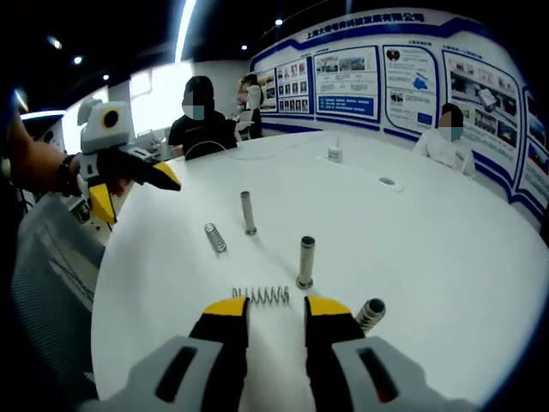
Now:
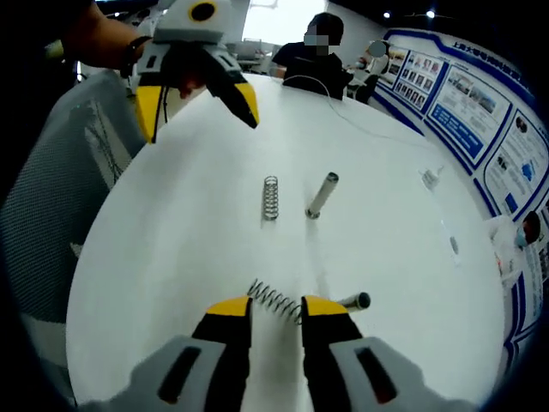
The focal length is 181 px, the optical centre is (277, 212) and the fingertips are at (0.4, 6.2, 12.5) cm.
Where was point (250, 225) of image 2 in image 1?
[210, 261]
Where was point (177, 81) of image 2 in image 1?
[113, 178]
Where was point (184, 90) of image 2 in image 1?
[118, 189]
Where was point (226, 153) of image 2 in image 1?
[168, 224]
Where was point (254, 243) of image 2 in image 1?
[219, 272]
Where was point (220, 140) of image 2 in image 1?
[160, 217]
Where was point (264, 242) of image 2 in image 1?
[226, 267]
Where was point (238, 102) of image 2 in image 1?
[161, 177]
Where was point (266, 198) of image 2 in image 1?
[212, 240]
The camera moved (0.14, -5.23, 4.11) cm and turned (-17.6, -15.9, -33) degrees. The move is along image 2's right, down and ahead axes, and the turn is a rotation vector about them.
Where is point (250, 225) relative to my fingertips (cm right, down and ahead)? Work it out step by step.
Same point in image 1: (210, 261)
Lens distortion: small
Corrected for the turn = (210, 261) rotated by (17.6, 15.9, 33) degrees = (262, 178)
Disparity in y = 178 - 225 = -47 px
Pixels from centre = 178 - 212 = -34 px
Depth = (focal length * move down - pixels from centre * move ahead) / disparity = (181 * (-5.23) - (-34) * 4.11) / (-47) = (-946.63 - (-139.74)) / (-47) = -806.89 / (-47) = 17.2 cm
Right of the camera = (x - centre x) * depth / focal length = (250 - 277) * 17.2 / 181 = -2.6 cm
Down from the camera = (y - centre y) * depth / focal length = (225 - 212) * 17.2 / 181 = 1.2 cm
Offset = (right, down, depth) - fingertips = (-2.6, 1.2, 17.2) - (0.4, 6.2, 12.5) = (-3.0, -5.0, 4.7) cm
Would closing now pinch that exact spot? no
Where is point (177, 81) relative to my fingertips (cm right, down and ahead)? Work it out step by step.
Same point in image 1: (113, 178)
Lens distortion: too large to triangulate
Depth by eye ~ 15.0 cm
Right of the camera ~ -12.0 cm
Down from the camera ~ -15.6 cm
Offset = (right, down, depth) - fingertips = (-12.0, -15.6, 15.0) - (0.4, 6.2, 12.5) = (-12.4, -21.8, 2.5) cm
Would closing now pinch that exact spot? no
